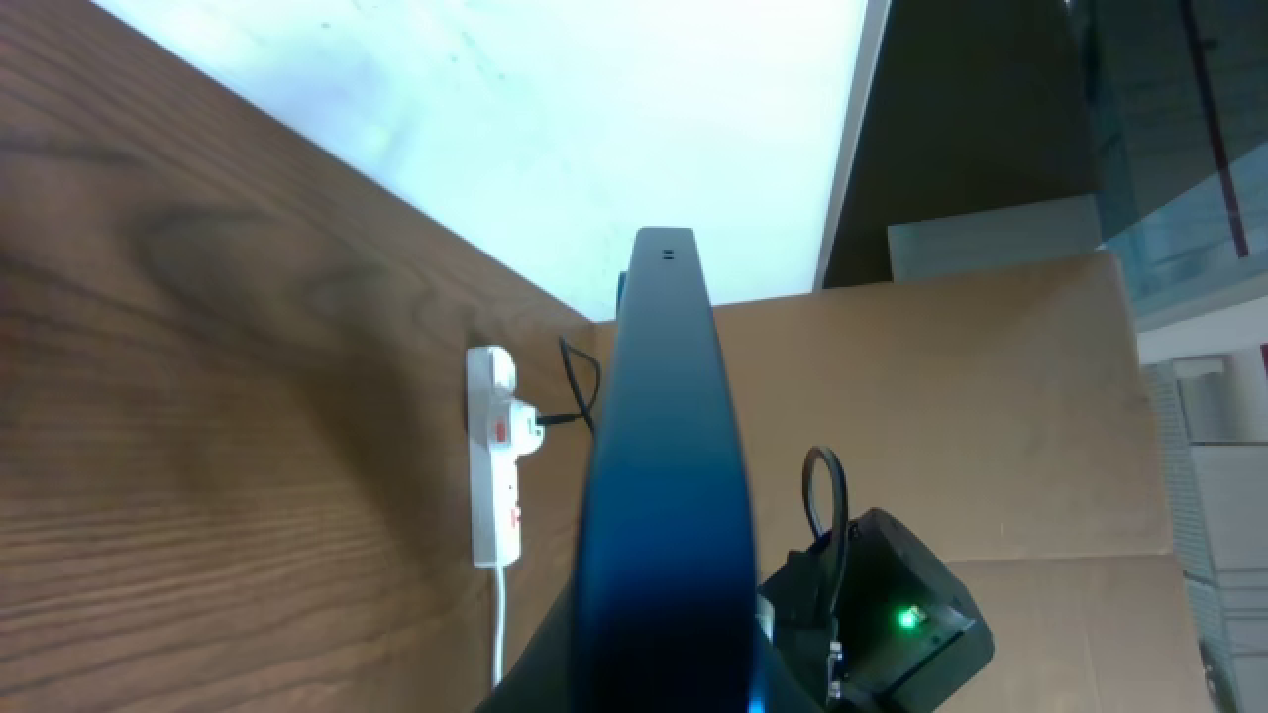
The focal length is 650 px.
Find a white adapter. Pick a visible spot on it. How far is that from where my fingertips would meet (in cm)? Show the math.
Where the fingertips would meet: at (632, 585), depth ≈ 9.5 cm
White adapter: at (504, 428), depth ≈ 58.1 cm
Forward = object depth - fingertip depth = 58.1 - 9.5 = 48.6 cm
Right of the fingertips ≈ -12.1 cm
Down from the fingertips ≈ 3.1 cm
Total distance = √(forward² + right² + down²) = √(48.6² + (-12.1)² + 3.1²) = 50.2 cm
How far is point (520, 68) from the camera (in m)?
0.370
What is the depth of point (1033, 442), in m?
0.885
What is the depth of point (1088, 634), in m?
0.842
